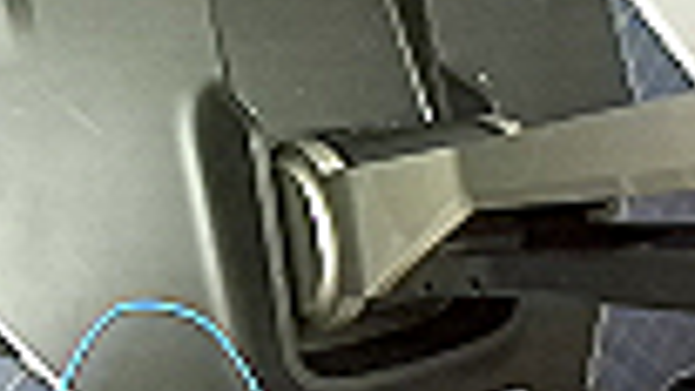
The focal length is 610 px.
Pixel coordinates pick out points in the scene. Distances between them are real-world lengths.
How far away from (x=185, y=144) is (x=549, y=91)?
35.0cm

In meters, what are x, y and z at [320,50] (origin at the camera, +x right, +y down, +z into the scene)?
(-0.023, -0.118, 0.503)

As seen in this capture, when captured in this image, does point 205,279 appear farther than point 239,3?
No

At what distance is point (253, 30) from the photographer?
1.574ft

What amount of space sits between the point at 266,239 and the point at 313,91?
159 millimetres

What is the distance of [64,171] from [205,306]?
124 mm

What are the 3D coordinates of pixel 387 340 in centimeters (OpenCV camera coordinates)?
(3.0, 11.0, 46.2)

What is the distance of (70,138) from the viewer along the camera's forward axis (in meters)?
0.365

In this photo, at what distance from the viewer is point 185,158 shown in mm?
397

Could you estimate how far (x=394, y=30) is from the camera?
1.785 ft

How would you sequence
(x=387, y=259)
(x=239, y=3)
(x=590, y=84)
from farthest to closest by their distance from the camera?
(x=590, y=84), (x=239, y=3), (x=387, y=259)

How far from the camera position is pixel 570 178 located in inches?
9.48

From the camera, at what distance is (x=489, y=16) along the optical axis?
0.561m

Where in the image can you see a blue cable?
(70, 374)

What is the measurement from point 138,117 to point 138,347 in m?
0.149

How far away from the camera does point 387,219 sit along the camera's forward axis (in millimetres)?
315

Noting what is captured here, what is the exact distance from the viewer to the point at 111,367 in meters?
0.350

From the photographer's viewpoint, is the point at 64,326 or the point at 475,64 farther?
the point at 475,64
